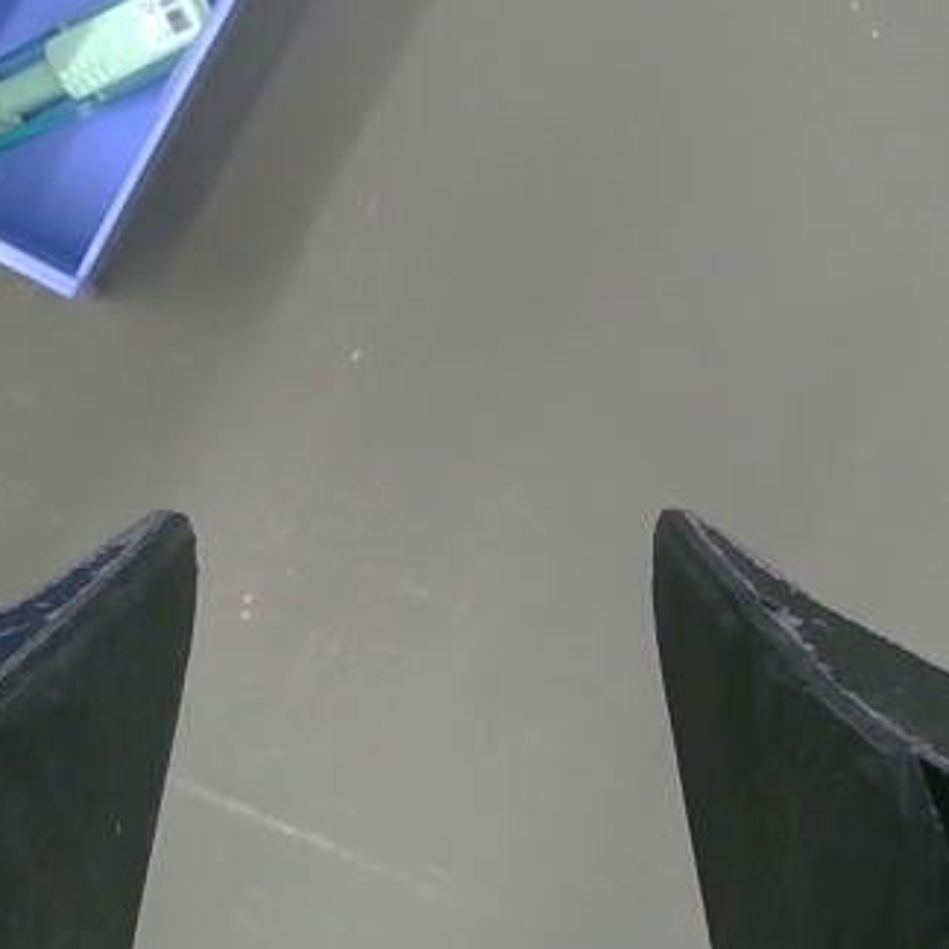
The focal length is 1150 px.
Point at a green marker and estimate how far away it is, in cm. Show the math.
Position in the image: (89, 62)
Edges: (55, 28), (97, 108)
Size in pixels = √((97 - 55)² + (108 - 28)²) = 90 px
Real size ≈ 2.5 cm
Distance from the camera = focal length × real size / size in pixels = 1150 × 2.5 / 90 = 31.9 cm
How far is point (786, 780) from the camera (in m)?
0.093
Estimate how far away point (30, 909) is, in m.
0.088
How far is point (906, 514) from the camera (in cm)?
40.6
